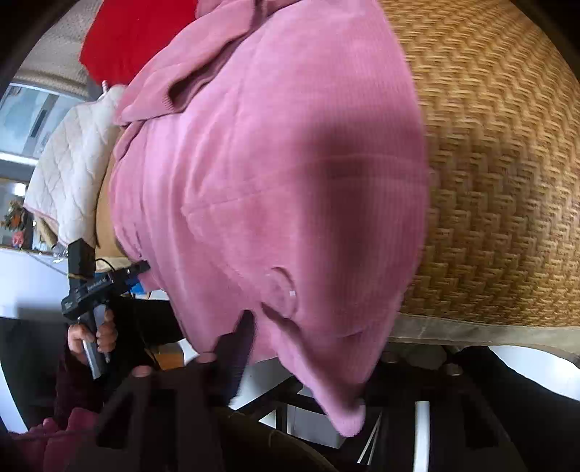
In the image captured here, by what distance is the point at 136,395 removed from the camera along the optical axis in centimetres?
5.1

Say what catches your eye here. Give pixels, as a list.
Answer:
- white quilted cloth (72,170)
- mat (507,181)

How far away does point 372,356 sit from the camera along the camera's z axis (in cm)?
7.3

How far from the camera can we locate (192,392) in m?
0.055

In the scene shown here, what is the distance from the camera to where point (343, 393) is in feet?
0.242
